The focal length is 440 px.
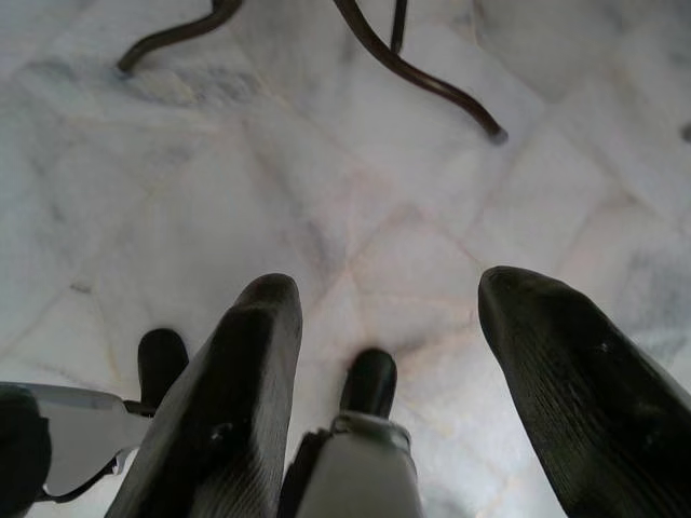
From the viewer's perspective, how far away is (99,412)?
0.389m

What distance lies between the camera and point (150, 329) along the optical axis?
67.1 centimetres

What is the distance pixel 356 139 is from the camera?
2.406 ft

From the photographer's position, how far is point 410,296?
68.6cm

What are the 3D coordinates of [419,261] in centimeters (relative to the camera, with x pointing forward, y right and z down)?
(69.7, 11.6, 0.9)

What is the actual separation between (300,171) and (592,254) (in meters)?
0.490

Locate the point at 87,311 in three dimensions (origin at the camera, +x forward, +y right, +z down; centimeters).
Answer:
(67.5, -39.6, 8.5)

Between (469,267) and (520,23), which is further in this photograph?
(520,23)

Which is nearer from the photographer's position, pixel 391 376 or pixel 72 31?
pixel 391 376

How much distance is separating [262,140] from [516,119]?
0.438 m

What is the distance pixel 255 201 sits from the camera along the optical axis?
0.710 metres

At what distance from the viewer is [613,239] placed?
71.5cm

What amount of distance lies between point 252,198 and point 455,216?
0.329 metres

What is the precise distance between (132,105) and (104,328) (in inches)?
14.56

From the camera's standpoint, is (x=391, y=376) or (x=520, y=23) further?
(x=520, y=23)

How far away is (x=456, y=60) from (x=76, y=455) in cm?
79.1

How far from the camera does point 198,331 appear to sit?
26.46 inches

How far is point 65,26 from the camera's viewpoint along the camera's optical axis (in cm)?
79.2

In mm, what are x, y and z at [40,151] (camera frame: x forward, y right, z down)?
(719, -499, -171)

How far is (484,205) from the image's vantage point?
2.353 ft

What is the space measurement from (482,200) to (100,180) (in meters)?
0.619
